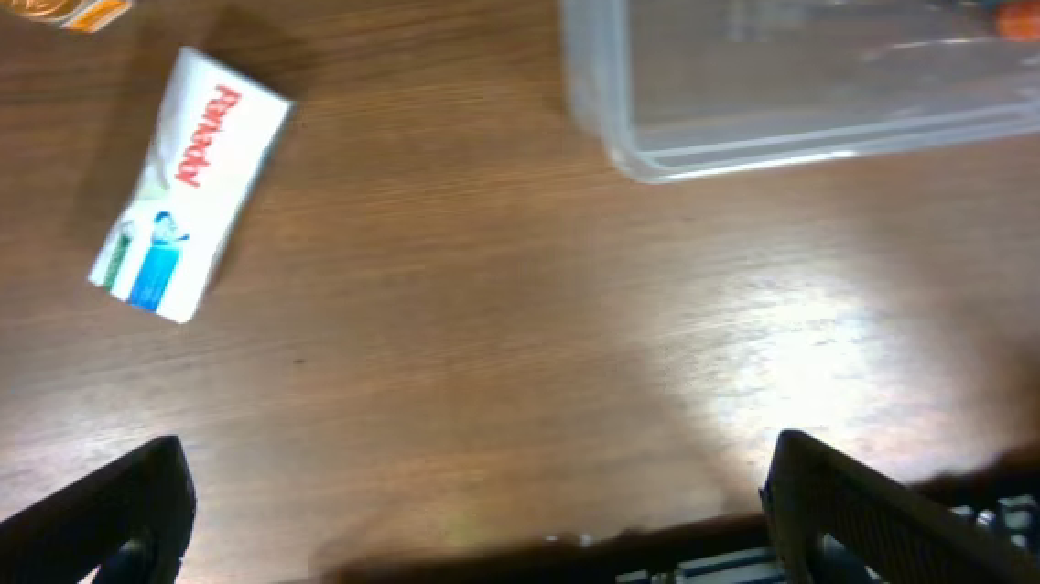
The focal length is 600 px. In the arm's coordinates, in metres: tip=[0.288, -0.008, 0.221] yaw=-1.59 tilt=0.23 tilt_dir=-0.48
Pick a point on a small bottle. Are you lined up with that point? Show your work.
Small bottle: pixel (1029, 17)
Going straight down, the gripper lands at: (439, 209)
Error right in the picture ≈ 0.313 m
Error up in the picture ≈ 0.105 m
Picture right, in the arm's axes = (cos(yaw), sin(yaw)) = (cos(-1.59), sin(-1.59)) = (-0.019, -1.000)
Picture up, in the arm's axes = (-sin(yaw), cos(yaw)) = (1.000, -0.019)
Move = error right * picture right + error up * picture up = 0.313 * (-0.019, -1.000) + 0.105 * (1.000, -0.019) = (0.099, -0.315) m
Goal = tip + move = (0.288, -0.008) + (0.099, -0.315) = (0.387, -0.323) m
Length of the move = sqrt(0.099^2 + (-0.315)^2) = 0.330 m
Lined up (within 0.02 m)? 0.330 >= 0.02, so no
